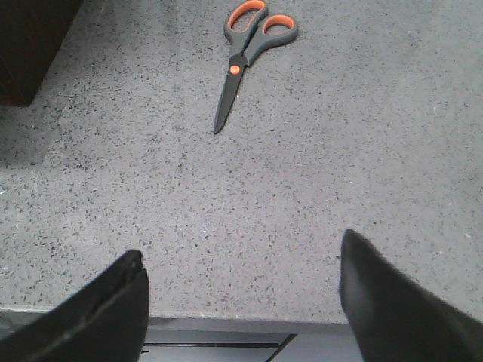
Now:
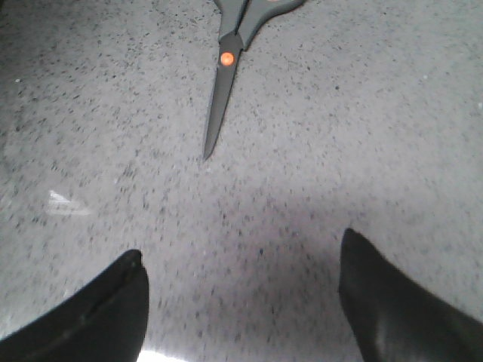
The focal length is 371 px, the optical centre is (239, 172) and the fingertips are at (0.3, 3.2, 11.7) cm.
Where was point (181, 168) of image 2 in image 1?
[196, 138]
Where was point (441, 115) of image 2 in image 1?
[403, 113]
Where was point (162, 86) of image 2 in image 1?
[184, 86]
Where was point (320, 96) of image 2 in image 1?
[307, 97]
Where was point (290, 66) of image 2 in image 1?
[284, 78]
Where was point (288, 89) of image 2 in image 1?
[282, 92]
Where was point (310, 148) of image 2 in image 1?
[299, 130]
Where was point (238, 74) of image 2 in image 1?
[243, 81]
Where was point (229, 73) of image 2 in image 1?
[236, 79]
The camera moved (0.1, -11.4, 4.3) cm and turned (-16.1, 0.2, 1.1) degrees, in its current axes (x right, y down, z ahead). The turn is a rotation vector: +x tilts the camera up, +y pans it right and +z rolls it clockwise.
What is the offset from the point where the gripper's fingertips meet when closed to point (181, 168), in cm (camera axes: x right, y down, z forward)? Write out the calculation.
Same point in image 1: (196, 138)
Lens distortion: small
With the camera's turn undone = (196, 138) rotated by (16.1, -0.2, -1.1) degrees = (190, 28)
Parallax in y = 28 - 168 = -140 px
Pixels from centre = 28 - 172 = -144 px
Depth = (focal length * move down - pixels from centre * move ahead) / parallax = (371 * (-11.4) - (-144) * 4.3) / (-140) = (-4229.4 - (-619.2)) / (-140) = -3610.2 / (-140) = 25.8 cm
Right of the camera = (x - centre x) * depth / focal length = (181 - 239) * 25.8 / 371 = -4.0 cm
Down from the camera = (y - centre y) * depth / focal length = (168 - 172) * 25.8 / 371 = -0.3 cm
From the fingertips = (right, down, depth) - fingertips = (-4.0, -0.3, 25.8) - (0.3, 3.2, 11.7) = (-4.3, -3.5, 14.1) cm
If I closed now, would that point be between the fingertips? no
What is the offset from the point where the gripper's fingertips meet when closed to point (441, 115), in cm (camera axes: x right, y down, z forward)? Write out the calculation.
Same point in image 1: (403, 113)
Lens distortion: small
With the camera's turn undone = (403, 113) rotated by (16.1, -0.2, -1.1) degrees = (414, -5)
Parallax in y = -5 - 115 = -120 px
Pixels from centre = -5 - 172 = -177 px
Depth = (focal length * move down - pixels from centre * move ahead) / parallax = (371 * (-11.4) - (-177) * 4.3) / (-120) = (-4229.4 - (-761.1)) / (-120) = -3468.3 / (-120) = 28.9 cm
Right of the camera = (x - centre x) * depth / focal length = (441 - 239) * 28.9 / 371 = 15.7 cm
Down from the camera = (y - centre y) * depth / focal length = (115 - 172) * 28.9 / 371 = -4.4 cm
From the fingertips = (right, down, depth) - fingertips = (15.7, -4.4, 28.9) - (0.3, 3.2, 11.7) = (15.4, -7.6, 17.2) cm
If I closed now, would that point be between the fingertips? no
